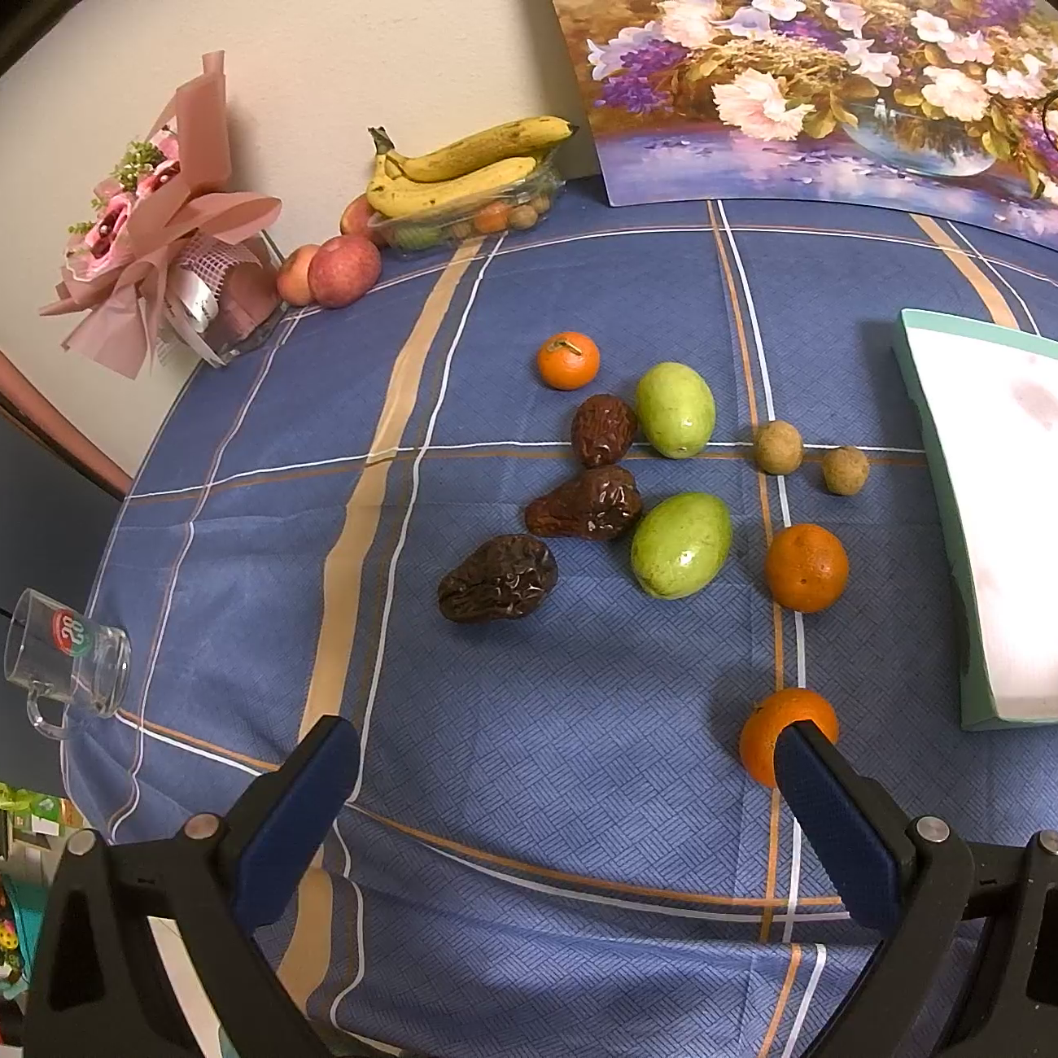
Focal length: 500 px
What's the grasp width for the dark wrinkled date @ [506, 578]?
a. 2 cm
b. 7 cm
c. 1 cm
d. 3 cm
d. 3 cm
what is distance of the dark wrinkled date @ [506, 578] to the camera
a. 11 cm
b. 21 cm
b. 21 cm
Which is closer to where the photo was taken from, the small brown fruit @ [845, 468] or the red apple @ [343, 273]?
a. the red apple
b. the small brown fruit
b. the small brown fruit
